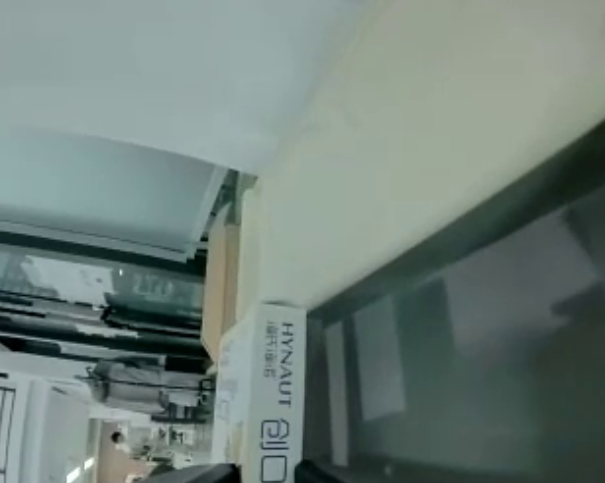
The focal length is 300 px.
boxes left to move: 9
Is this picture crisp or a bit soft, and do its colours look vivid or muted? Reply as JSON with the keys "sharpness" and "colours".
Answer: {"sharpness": "soft", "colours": "muted"}
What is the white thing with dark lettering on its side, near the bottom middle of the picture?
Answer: a printed box
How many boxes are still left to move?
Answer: 9 boxes
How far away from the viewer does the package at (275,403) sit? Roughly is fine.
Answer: 0.1 m
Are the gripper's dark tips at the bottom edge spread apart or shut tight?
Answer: open, slightly apart
